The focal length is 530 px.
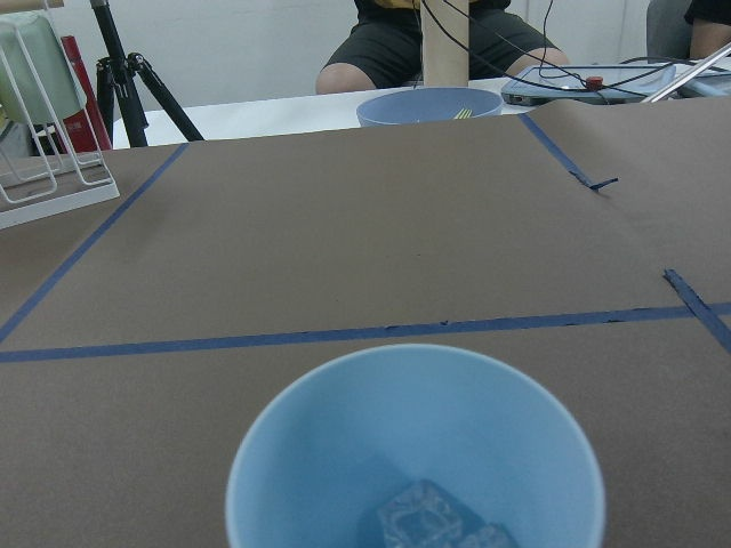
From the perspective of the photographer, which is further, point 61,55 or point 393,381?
point 61,55

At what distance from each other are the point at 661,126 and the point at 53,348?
57.0 centimetres

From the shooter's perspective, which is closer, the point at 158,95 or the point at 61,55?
the point at 61,55

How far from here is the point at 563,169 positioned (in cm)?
46.7

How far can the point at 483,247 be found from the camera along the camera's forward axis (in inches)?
14.22

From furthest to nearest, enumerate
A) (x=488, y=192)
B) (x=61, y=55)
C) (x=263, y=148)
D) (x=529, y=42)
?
(x=529, y=42), (x=263, y=148), (x=61, y=55), (x=488, y=192)

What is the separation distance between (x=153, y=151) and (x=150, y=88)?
0.688 feet

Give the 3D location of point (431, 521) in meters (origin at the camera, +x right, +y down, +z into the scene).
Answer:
(0.019, 0.071, 0.154)

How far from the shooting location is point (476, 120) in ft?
2.021

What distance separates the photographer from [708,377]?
0.240m

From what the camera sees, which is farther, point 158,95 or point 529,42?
point 529,42

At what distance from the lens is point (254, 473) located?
12.1 cm

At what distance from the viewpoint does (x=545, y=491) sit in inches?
5.09

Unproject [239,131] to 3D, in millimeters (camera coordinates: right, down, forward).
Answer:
(-247, -284, 1037)

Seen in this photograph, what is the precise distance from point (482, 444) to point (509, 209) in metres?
0.290

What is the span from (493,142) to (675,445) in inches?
15.56

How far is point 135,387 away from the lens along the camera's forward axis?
0.272m

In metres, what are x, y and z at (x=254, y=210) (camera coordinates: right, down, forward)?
(-0.095, -0.056, 0.452)

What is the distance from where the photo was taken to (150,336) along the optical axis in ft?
1.013

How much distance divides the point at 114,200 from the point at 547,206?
0.390 m

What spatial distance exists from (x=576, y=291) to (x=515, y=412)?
19.4 cm

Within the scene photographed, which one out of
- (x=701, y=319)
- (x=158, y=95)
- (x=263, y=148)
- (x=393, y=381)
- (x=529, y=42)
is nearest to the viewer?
(x=393, y=381)

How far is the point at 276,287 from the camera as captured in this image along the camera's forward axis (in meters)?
0.343
